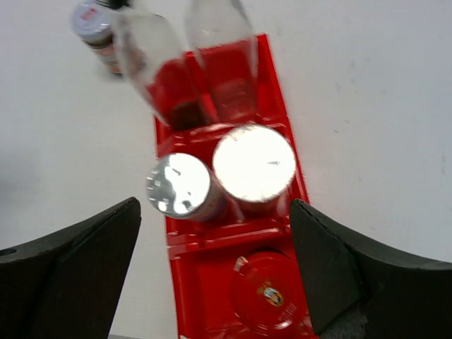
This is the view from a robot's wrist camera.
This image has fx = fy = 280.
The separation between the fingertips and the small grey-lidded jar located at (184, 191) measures 3.8 inches.
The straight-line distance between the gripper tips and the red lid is 4.5 inches.
